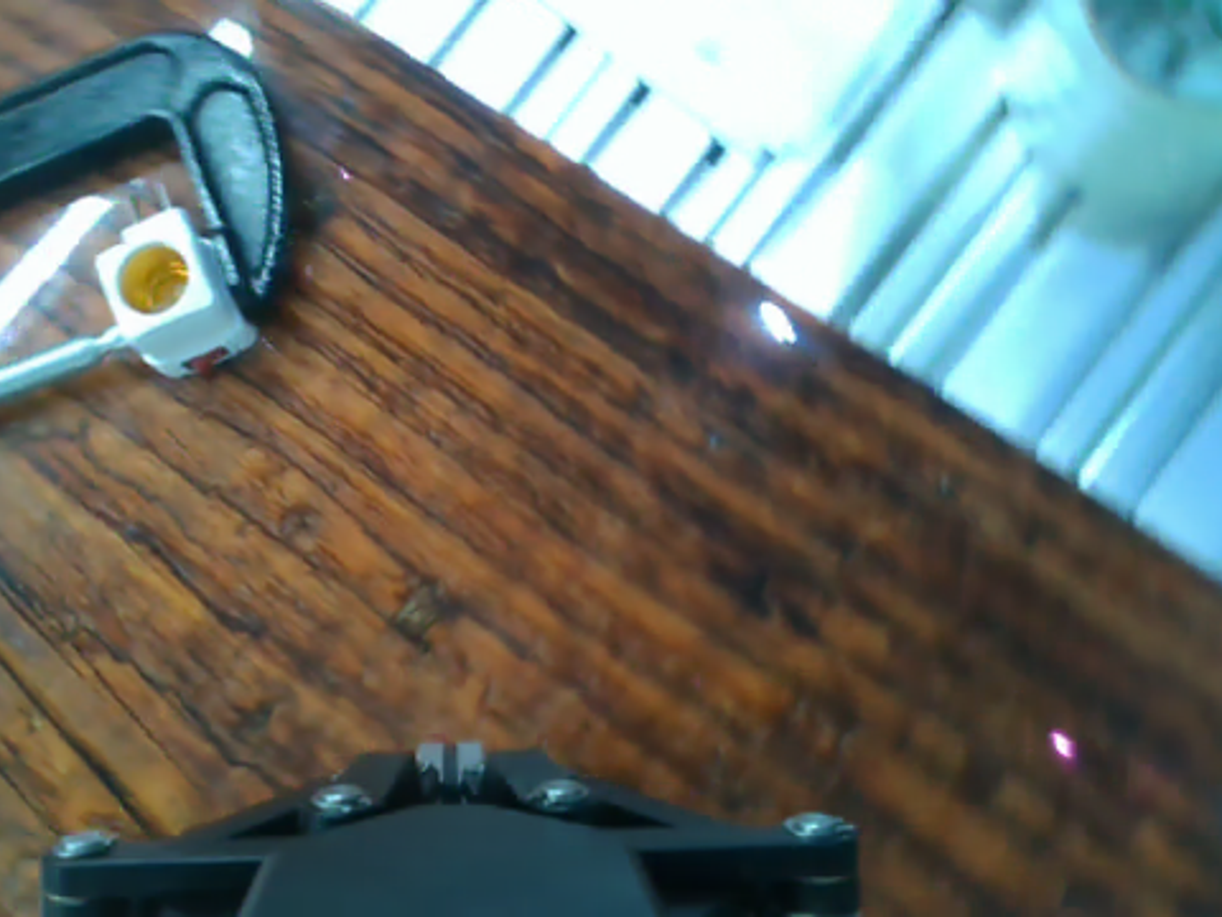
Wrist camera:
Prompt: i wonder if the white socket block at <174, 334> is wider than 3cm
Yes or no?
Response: yes

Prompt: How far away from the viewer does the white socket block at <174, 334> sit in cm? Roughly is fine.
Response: roughly 44cm

